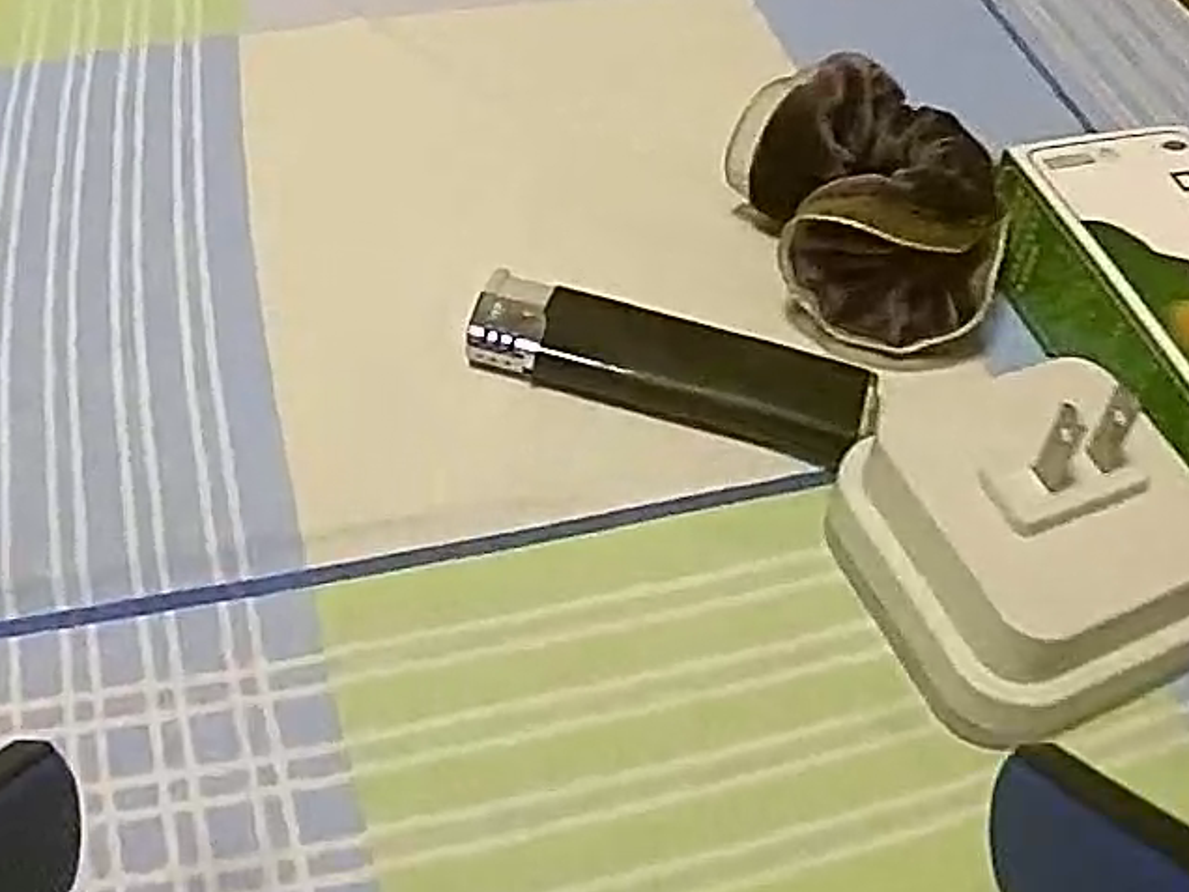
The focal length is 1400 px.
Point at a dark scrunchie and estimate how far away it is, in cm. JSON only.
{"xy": [879, 195], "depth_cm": 27.3}
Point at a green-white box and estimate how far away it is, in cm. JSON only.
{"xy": [1139, 262], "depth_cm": 27.1}
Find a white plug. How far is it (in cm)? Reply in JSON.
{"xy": [1036, 550], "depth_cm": 22.5}
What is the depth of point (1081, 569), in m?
0.223
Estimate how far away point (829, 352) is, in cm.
29.0
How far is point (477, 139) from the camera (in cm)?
33.1
